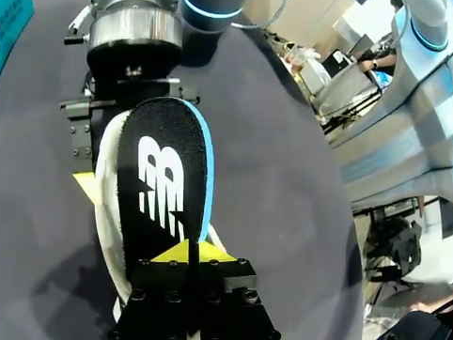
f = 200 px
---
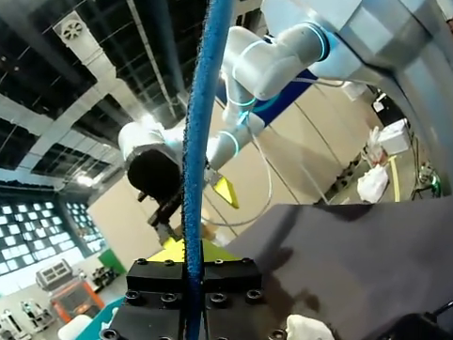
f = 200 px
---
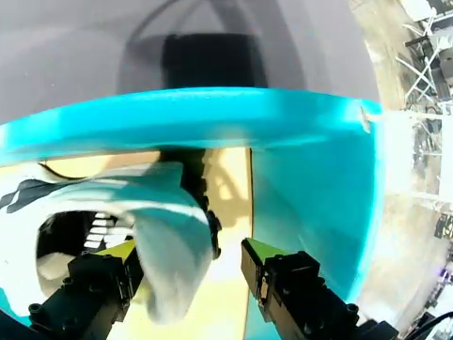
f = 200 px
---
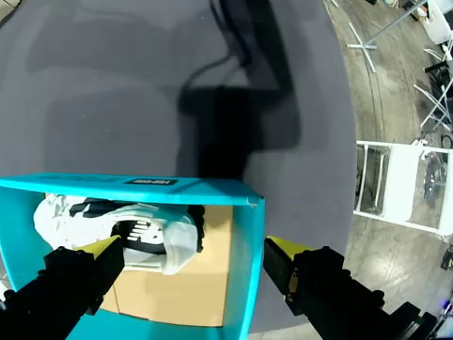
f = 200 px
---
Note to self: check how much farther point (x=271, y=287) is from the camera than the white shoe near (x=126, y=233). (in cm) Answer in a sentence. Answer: Along the depth axis, point (x=271, y=287) lies beyond the white shoe near (x=126, y=233) by 8 centimetres.
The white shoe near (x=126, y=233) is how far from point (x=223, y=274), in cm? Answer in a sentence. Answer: The actual distance between point (x=223, y=274) and the white shoe near (x=126, y=233) is close to 17 centimetres.
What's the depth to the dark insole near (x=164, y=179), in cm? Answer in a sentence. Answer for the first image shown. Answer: The distance between the camera and the dark insole near (x=164, y=179) comes out to 11 centimetres.
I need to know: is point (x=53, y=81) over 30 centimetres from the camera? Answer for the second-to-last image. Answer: nope
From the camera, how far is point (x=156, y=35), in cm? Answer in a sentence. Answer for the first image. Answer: The scene depth at point (x=156, y=35) is 9 centimetres.
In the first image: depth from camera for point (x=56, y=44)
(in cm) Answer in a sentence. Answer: Point (x=56, y=44) appears at a camera distance of 20 centimetres.
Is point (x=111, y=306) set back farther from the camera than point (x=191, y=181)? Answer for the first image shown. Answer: yep
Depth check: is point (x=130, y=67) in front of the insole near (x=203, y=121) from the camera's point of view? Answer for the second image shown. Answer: nope
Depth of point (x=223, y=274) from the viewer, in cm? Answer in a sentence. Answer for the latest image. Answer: In camera coordinates, point (x=223, y=274) has a depth of 30 centimetres.
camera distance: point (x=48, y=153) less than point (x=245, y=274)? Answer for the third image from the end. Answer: nope
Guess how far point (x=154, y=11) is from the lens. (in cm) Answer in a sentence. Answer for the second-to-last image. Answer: Point (x=154, y=11) lies at roughly 15 centimetres from the camera.
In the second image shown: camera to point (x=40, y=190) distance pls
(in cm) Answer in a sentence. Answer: Point (x=40, y=190) lies at roughly 639 centimetres from the camera.
